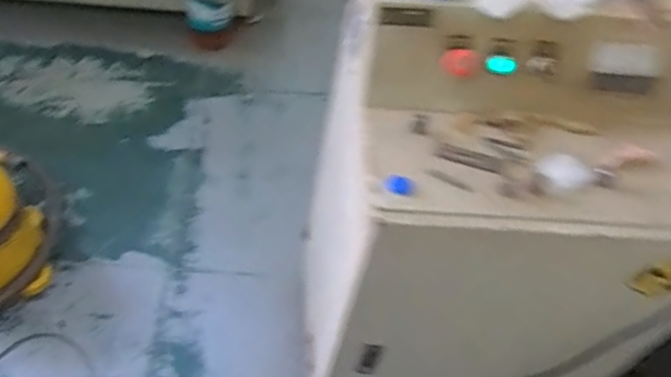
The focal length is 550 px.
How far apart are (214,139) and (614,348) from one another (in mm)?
1564

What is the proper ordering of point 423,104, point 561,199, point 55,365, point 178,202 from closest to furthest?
1. point 561,199
2. point 423,104
3. point 55,365
4. point 178,202

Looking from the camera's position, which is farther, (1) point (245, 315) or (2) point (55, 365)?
(1) point (245, 315)

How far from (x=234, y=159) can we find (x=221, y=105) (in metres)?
0.296

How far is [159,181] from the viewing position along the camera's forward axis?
6.533 feet

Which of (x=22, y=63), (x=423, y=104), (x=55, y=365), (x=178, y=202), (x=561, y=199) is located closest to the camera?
(x=561, y=199)

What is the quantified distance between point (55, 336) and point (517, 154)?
4.384ft

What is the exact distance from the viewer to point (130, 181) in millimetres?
1971

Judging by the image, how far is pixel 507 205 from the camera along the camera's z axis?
2.673 ft

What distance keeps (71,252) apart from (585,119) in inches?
59.59

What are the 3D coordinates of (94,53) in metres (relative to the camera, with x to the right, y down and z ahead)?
(-1.077, -0.602, 2.328)

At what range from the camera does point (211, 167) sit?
208.0cm

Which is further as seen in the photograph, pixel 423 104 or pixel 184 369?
pixel 184 369

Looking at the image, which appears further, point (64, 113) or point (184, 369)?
point (64, 113)

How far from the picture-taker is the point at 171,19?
8.158ft

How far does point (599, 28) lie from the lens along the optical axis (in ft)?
2.982

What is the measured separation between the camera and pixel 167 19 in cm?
247.3

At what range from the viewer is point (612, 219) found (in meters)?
0.824

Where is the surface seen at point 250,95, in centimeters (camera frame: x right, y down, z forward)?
(-37.1, -40.2, 233.3)

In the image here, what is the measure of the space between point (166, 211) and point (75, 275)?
0.383m

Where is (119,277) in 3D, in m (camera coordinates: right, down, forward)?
(-0.670, 0.277, 1.667)

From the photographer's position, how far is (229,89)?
7.610ft

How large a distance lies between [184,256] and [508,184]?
3.989 ft
